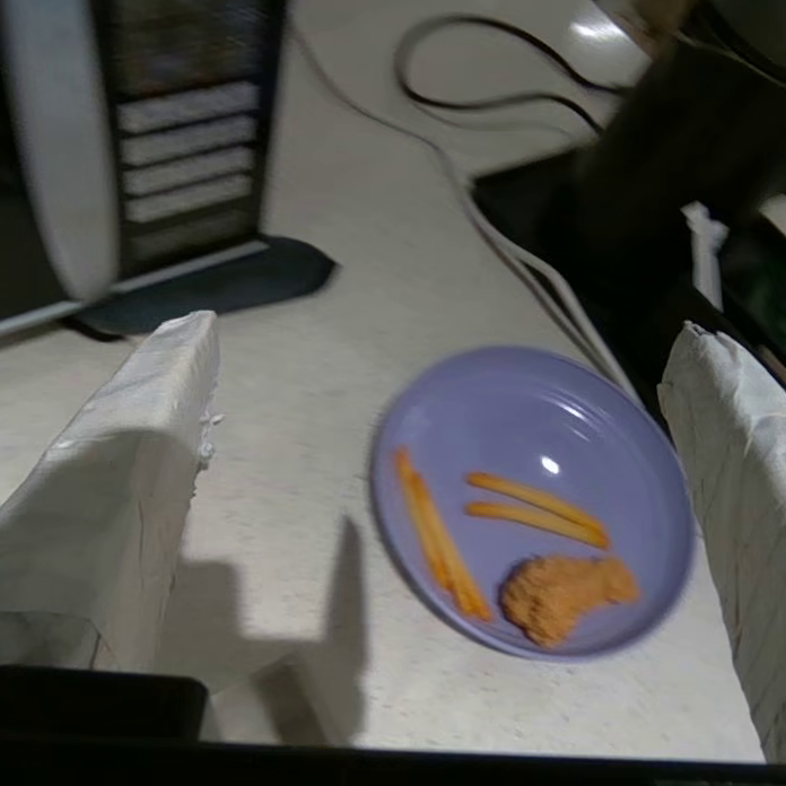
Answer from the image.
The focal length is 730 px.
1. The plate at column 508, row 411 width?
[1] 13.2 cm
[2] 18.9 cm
[2]
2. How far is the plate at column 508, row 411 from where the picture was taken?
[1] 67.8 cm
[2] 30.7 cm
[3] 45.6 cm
[3]
